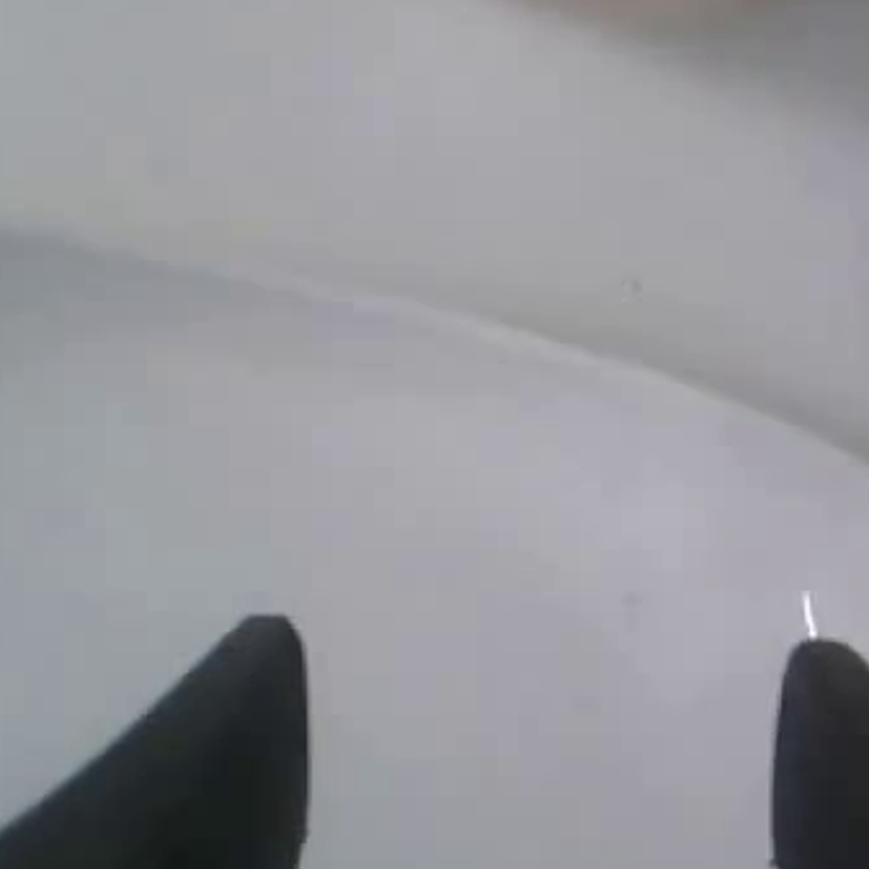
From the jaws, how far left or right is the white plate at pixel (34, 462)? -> Left 8.8 cm
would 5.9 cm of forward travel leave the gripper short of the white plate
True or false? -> True
